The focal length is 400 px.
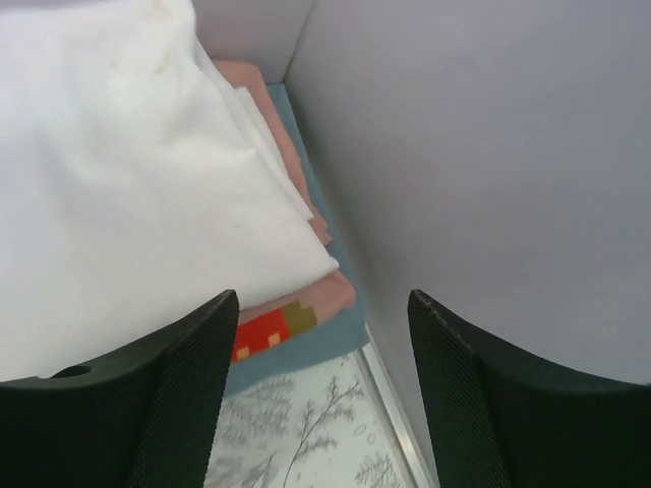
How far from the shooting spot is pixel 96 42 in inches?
8.95

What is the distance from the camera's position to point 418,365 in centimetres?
13.8

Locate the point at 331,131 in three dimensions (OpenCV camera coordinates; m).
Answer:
(0.004, -0.095, 0.325)

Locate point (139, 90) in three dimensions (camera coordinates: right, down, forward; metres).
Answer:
(-0.110, -0.093, 0.234)

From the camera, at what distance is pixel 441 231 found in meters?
0.250

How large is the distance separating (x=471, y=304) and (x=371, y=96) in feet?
0.497

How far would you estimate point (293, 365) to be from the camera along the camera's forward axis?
29.2cm

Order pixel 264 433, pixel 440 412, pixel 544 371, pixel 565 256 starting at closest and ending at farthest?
pixel 544 371 → pixel 440 412 → pixel 565 256 → pixel 264 433

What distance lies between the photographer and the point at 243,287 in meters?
0.221

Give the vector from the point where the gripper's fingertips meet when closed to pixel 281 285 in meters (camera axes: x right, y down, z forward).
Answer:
(-0.024, 0.002, 0.080)

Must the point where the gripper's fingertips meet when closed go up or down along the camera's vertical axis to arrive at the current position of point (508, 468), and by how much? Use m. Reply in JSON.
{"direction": "down", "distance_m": 0.020}

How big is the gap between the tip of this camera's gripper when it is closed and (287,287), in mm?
84

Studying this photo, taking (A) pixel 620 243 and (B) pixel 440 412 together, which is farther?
(A) pixel 620 243

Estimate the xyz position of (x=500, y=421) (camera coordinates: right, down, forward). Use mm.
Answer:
(32, 31, 71)

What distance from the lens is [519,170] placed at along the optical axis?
19.3cm

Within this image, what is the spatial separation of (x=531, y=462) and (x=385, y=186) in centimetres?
23.6

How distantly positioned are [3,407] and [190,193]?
19.8 centimetres

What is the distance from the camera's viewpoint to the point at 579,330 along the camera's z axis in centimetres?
18.9

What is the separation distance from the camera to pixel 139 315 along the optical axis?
20.2 centimetres

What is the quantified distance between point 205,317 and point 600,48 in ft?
0.562

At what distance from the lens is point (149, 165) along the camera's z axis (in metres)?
0.229

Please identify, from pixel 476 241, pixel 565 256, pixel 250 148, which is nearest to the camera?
pixel 565 256

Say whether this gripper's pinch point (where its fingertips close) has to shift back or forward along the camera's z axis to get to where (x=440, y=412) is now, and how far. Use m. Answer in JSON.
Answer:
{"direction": "back", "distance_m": 0.040}

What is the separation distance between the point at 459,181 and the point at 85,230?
0.204 metres

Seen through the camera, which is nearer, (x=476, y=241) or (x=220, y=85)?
(x=476, y=241)

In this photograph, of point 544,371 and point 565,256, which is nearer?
point 544,371

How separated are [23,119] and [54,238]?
69mm
